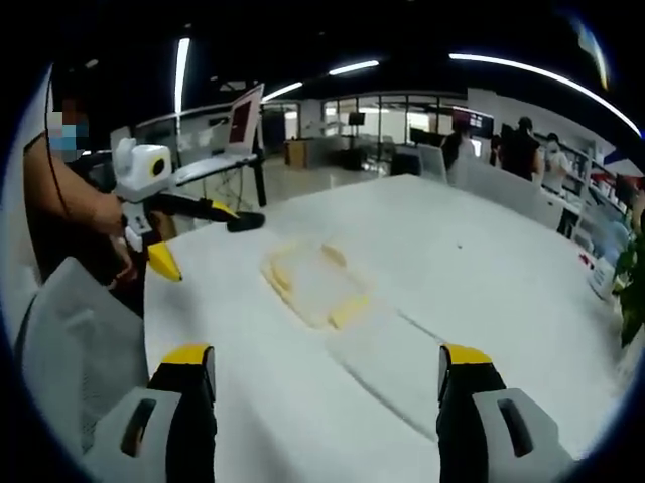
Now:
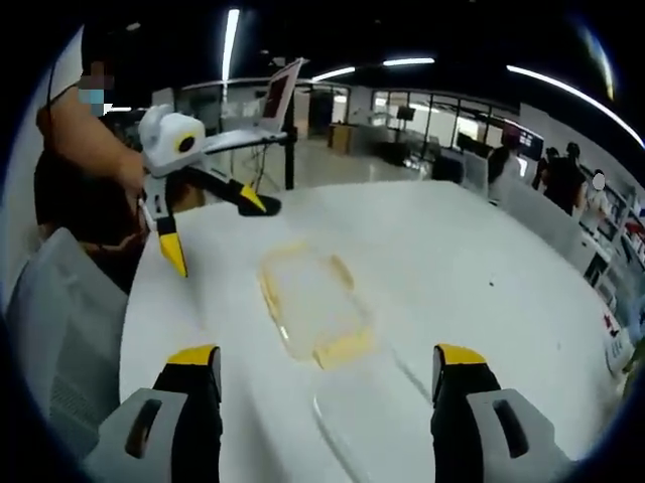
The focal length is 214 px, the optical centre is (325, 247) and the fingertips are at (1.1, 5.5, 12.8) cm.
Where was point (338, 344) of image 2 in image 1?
[346, 309]
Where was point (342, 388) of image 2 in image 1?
[358, 341]
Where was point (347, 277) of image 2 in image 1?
[339, 259]
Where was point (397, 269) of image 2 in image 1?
[379, 248]
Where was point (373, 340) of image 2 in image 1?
[375, 302]
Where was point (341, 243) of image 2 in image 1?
[326, 237]
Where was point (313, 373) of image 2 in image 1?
[330, 334]
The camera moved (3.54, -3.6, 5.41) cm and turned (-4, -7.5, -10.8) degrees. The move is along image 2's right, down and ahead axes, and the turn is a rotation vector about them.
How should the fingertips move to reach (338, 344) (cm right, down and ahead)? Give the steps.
Match in image 1: (346, 309)
Lens distortion: too large to triangulate
Depth by eye: about 21.9 cm
Right of the camera: about 1.5 cm
Down from the camera: about 10.7 cm
Offset = (right, down, depth) - fingertips = (1.5, 10.7, 21.9) - (1.1, 5.5, 12.8) = (0.4, 5.2, 9.1) cm
Would the fingertips close on that exact spot? no
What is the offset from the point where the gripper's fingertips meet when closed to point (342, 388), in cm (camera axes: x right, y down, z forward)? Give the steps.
Match in image 1: (358, 341)
Lens distortion: too large to triangulate
Depth by eye: about 17.7 cm
Right of the camera: about 1.6 cm
Down from the camera: about 14.0 cm
Offset = (right, down, depth) - fingertips = (1.6, 14.0, 17.7) - (1.1, 5.5, 12.8) = (0.5, 8.5, 4.9) cm
Would the fingertips close on that exact spot? no
